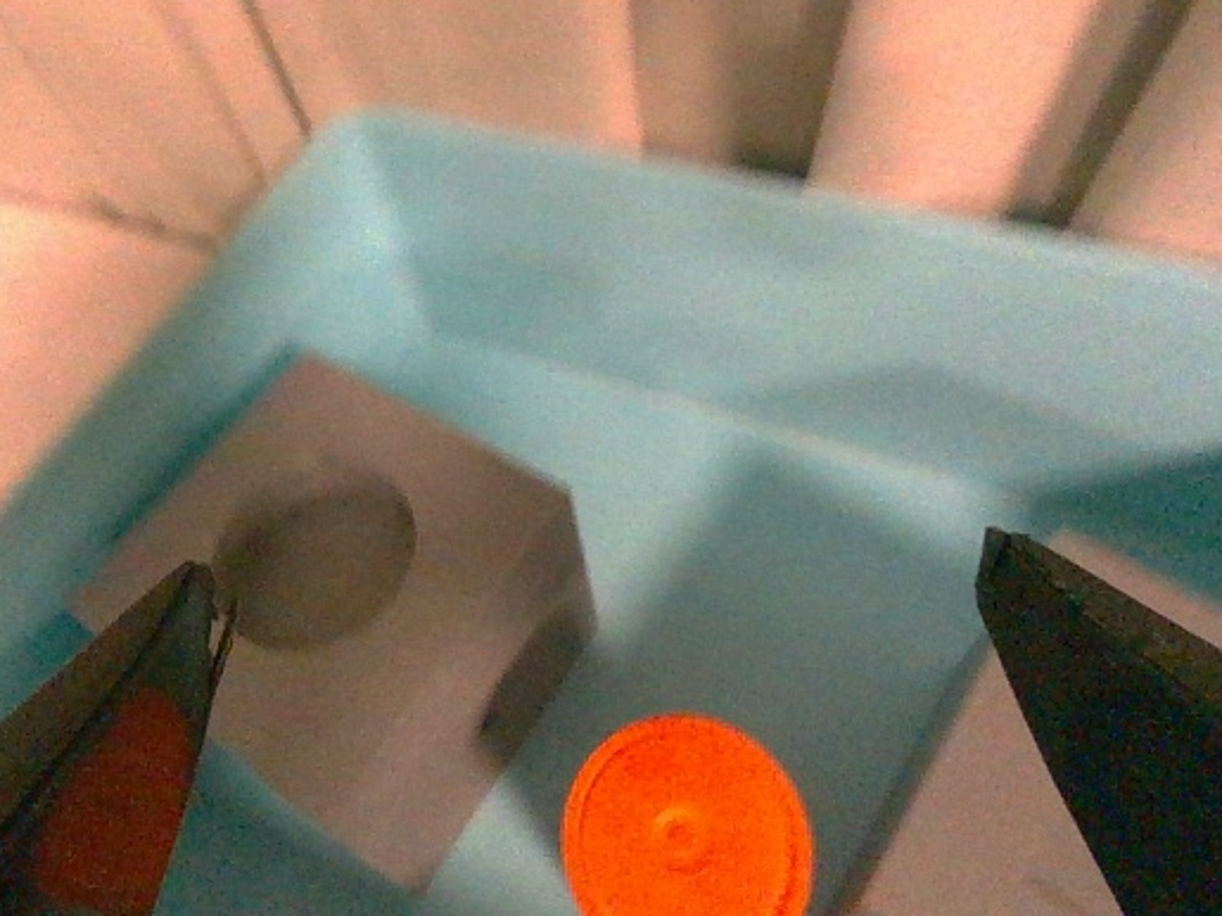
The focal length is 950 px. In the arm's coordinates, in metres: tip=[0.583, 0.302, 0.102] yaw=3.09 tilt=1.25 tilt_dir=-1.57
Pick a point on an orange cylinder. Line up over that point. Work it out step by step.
Orange cylinder: pixel (691, 824)
Where the gripper would land: (600, 832)
Gap right in the image ≈ 0.017 m
Gap up in the image ≈ 0.001 m
Image right, in the arm's axes = (cos(yaw), sin(yaw)) = (cos(3.09), sin(3.09)) = (-0.999, 0.052)
Image up, in the arm's axes = (-sin(yaw), cos(yaw)) = (-0.052, -0.999)
Move = gap right × image right + gap up × image up = 0.017 × (-0.999, 0.052) + 0.001 × (-0.052, -0.999) = (-0.017, 0.000) m
Goal = tip + move = (0.583, 0.302) + (-0.017, 0.000) = (0.566, 0.302) m
Length of the move = √((-0.017)² + 0.000²) = 0.017 m
Lined up already (within 0.02 m)? 0.017 < 0.02, so yes
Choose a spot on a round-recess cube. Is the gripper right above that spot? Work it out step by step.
Round-recess cube: pixel (335, 608)
Where the gripper would land: (600, 832)
Gap right in the image ≈ -0.056 m
Gap up in the image ≈ 0.049 m
Image right, in the arm's axes = (cos(yaw), sin(yaw)) = (cos(3.09), sin(3.09)) = (-0.999, 0.052)
Image up, in the arm's axes = (-sin(yaw), cos(yaw)) = (-0.052, -0.999)
Move = gap right × image right + gap up × image up = -0.056 × (-0.999, 0.052) + 0.049 × (-0.052, -0.999) = (0.053, -0.052) m
Goal = tip + move = (0.583, 0.302) + (0.053, -0.052) = (0.636, 0.250) m
Length of the move = √(0.053² + (-0.052)²) = 0.074 m
Lined up (within 0.02 m)? 0.074 ≥ 0.02, so no
